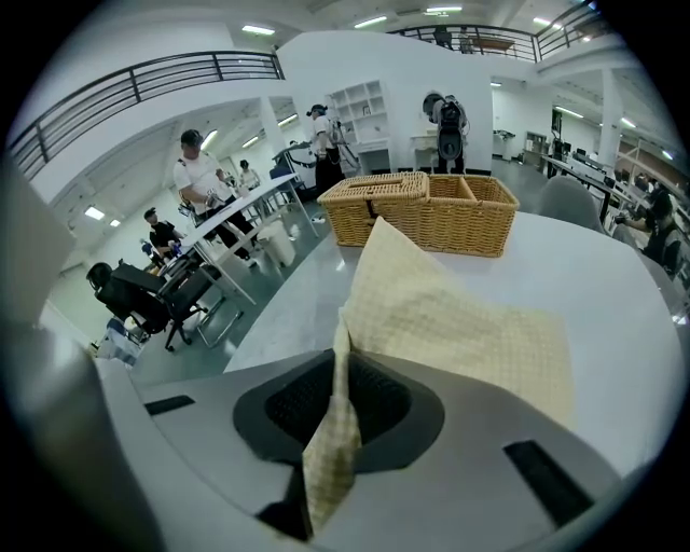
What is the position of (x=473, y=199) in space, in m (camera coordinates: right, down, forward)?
(0.169, -0.094, 0.171)

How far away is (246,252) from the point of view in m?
1.859

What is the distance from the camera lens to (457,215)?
0.190 meters

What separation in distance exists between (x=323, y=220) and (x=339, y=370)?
7.265 ft

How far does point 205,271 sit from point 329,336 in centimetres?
134.0

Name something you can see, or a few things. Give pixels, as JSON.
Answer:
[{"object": "pale yellow pants", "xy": [463, 322]}]

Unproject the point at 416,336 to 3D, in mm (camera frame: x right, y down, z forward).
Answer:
(51, 46, 105)

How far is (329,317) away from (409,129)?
11.859 ft

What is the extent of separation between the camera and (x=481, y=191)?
0.232 metres

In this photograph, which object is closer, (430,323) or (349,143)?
(430,323)

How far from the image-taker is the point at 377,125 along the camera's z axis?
2.446 metres

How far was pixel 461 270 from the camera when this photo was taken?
0.208 meters

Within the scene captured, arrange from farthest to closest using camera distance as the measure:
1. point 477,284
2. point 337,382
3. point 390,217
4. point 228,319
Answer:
1. point 228,319
2. point 390,217
3. point 477,284
4. point 337,382

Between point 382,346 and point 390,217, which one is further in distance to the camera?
point 390,217

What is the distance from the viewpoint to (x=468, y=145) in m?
2.071

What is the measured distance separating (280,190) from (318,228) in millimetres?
1237

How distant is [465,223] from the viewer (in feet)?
0.635

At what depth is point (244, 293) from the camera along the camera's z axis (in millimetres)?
1245
